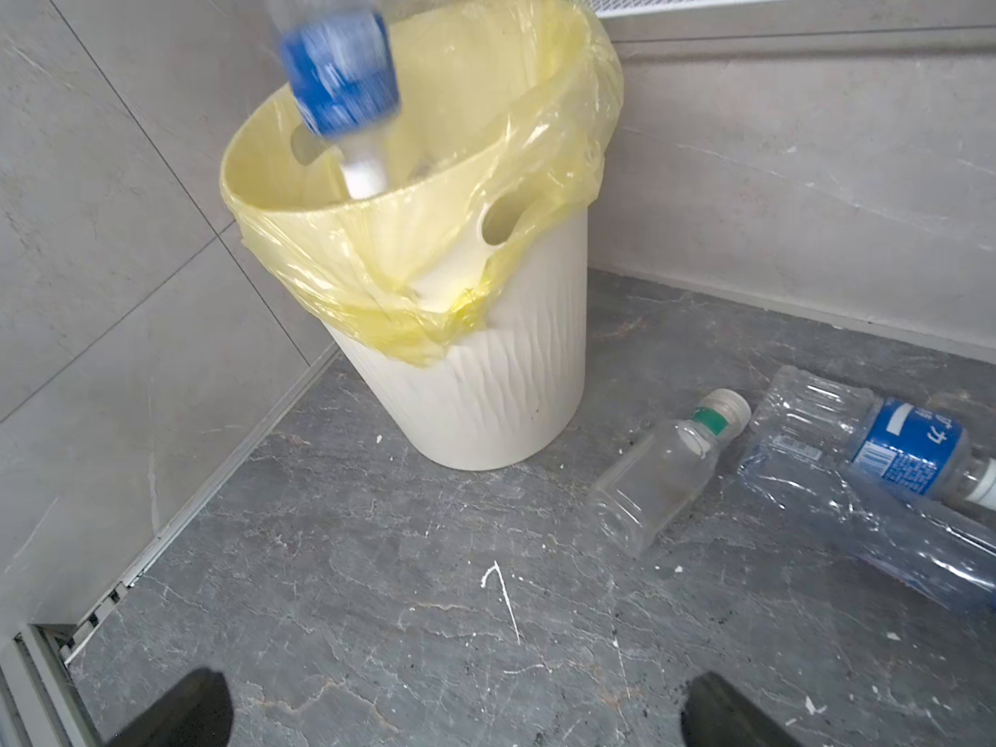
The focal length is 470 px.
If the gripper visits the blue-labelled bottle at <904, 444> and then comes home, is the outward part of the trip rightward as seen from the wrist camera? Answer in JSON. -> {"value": "yes"}
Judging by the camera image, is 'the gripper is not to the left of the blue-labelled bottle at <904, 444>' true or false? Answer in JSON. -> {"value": "false"}
